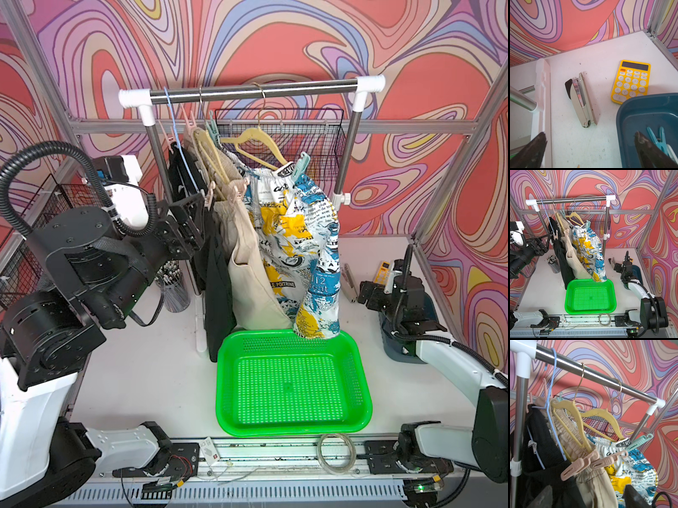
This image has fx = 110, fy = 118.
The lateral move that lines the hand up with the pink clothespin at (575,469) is 2.1 centimeters left.
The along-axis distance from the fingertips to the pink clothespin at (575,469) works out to 6.6 centimeters.
